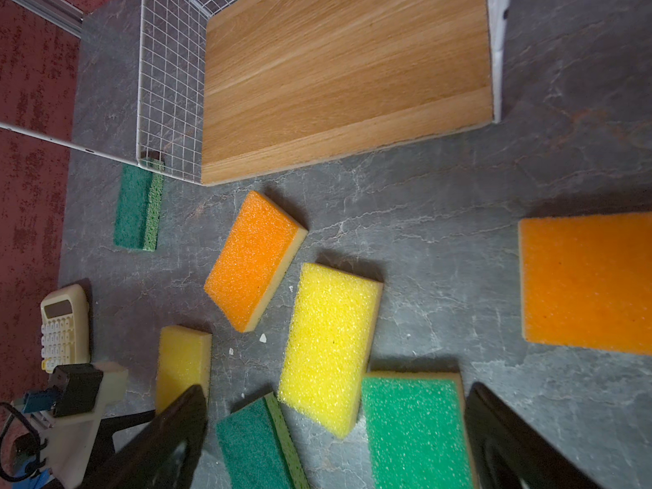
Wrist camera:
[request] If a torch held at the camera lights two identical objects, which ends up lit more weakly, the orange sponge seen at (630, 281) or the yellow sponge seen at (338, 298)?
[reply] The yellow sponge
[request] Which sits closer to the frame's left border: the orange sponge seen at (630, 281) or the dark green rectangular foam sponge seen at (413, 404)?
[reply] The dark green rectangular foam sponge
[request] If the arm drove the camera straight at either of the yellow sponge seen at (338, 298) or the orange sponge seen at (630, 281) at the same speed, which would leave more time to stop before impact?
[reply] The yellow sponge
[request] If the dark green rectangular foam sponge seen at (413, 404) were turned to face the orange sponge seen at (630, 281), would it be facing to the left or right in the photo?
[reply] Right
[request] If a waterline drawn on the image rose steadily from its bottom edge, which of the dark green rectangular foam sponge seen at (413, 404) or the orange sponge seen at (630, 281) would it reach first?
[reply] The dark green rectangular foam sponge
